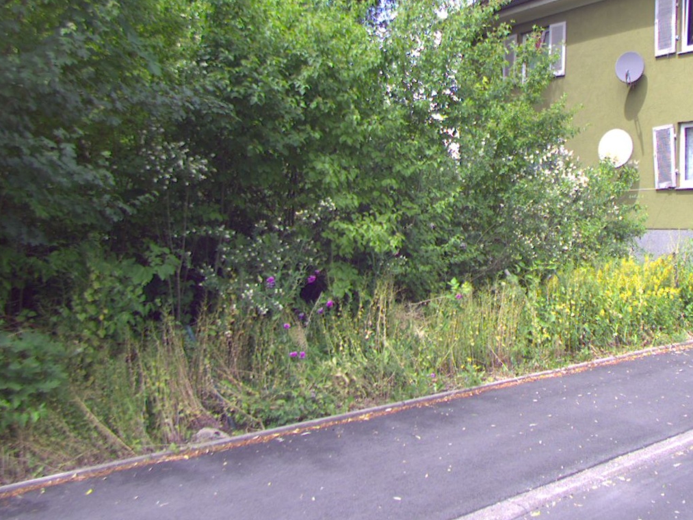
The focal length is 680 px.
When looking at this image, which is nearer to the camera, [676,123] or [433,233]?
[433,233]

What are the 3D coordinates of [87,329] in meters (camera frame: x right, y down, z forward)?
(-1.88, 0.48, 5.20)

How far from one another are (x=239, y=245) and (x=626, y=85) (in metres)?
11.0

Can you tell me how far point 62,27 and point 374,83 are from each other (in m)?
2.96

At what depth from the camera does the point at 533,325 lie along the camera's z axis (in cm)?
678

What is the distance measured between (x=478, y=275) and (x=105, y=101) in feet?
16.1

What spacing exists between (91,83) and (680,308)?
722 centimetres

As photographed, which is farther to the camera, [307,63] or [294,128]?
[294,128]

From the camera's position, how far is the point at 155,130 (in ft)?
19.3

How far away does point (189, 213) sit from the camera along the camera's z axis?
614 cm

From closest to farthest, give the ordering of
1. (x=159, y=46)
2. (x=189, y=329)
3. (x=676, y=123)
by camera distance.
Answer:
(x=159, y=46), (x=189, y=329), (x=676, y=123)

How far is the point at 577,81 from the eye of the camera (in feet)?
51.1

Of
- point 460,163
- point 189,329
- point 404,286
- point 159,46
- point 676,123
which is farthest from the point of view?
point 676,123

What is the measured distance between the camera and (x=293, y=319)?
661cm

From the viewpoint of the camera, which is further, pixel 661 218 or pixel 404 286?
pixel 661 218

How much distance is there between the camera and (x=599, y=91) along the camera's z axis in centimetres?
1506

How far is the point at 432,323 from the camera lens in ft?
22.2

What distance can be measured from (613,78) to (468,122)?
8.14 metres

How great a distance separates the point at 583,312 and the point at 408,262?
2.06m

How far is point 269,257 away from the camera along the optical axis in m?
5.95

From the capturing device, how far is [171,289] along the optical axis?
6.36 m

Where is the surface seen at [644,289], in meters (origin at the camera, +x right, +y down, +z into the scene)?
(3.66, 0.35, 8.08)

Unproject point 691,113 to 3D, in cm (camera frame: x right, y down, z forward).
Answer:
(711, -289, 1329)
